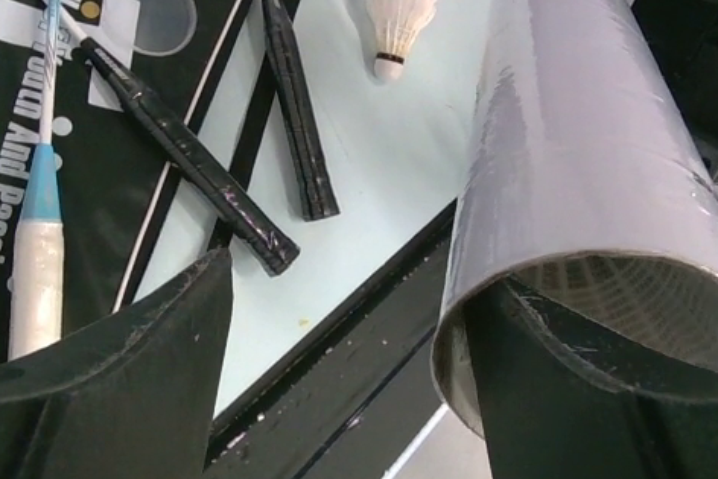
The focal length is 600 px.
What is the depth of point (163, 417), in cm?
9.5
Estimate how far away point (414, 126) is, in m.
0.584
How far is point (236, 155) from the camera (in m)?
0.464
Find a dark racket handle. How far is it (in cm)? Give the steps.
Position in the image: (276, 250)
Opposite edges: (84, 40), (288, 265)
Apparent span = sqrt((288 - 84)^2 + (265 - 40)^2) = 304 px
Actual span: about 20.6 cm
Distance from the camera = focal length * actual span / apparent span = 600 * 20.6 / 304 = 40.7 cm
